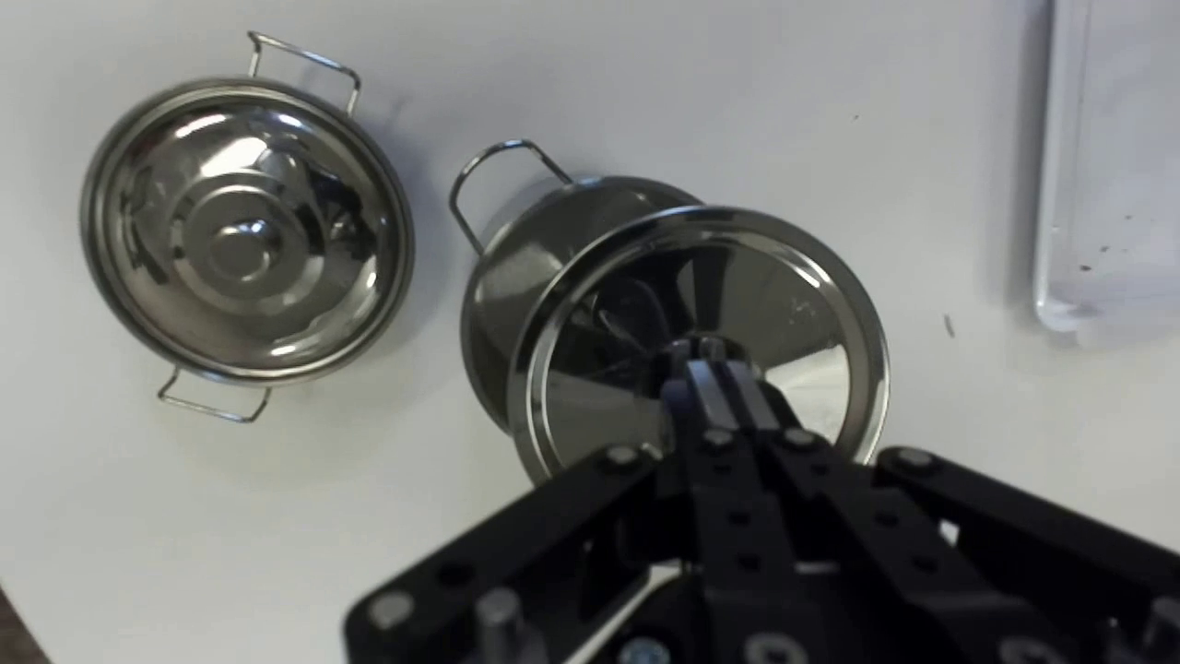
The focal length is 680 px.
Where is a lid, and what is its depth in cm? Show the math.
Position in the image: (247, 233)
Endpoints: (247, 78), (247, 382)
Size in the image = 382 - 78 = 304 px
Real size ≈ 9.9 cm
Depth = focal length · real size / size in the image = 680 · 9.9 / 304 = 22.1 cm
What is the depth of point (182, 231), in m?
0.21
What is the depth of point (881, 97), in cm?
27.2
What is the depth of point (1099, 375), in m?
0.33
